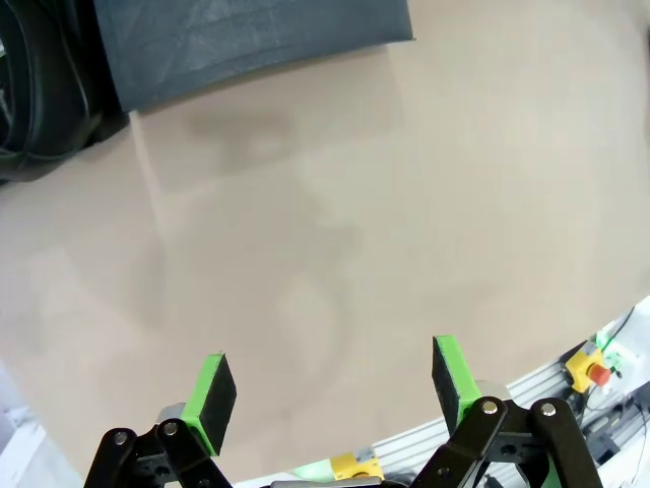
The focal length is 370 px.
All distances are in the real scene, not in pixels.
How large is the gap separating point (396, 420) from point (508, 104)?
36.5 centimetres

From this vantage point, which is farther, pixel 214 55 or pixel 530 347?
pixel 530 347

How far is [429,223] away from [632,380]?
69.1 centimetres

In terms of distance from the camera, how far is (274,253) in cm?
31.6

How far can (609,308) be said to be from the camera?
0.431 meters

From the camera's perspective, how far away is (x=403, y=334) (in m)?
0.360

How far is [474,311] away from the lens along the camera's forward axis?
37.2cm

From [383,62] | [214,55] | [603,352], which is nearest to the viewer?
[214,55]

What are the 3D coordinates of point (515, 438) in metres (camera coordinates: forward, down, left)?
(0.083, 0.052, -0.052)

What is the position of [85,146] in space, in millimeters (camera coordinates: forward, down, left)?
(211, -71, 167)

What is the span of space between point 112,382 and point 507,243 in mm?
435

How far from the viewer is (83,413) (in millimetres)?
312

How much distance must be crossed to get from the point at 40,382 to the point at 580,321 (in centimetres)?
67.5

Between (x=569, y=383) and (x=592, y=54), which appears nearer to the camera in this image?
(x=592, y=54)

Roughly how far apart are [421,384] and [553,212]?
24.6cm

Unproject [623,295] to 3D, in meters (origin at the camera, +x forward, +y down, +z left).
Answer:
(0.433, 0.070, -0.456)

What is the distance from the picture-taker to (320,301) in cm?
33.4

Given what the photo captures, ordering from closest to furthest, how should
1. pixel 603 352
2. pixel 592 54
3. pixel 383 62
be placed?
1. pixel 383 62
2. pixel 592 54
3. pixel 603 352

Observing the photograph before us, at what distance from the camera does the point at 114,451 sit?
0.262 feet

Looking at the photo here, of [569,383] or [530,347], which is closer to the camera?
[530,347]

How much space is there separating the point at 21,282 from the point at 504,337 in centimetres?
52.5

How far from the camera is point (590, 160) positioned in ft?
1.191

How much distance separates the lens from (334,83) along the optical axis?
0.957ft
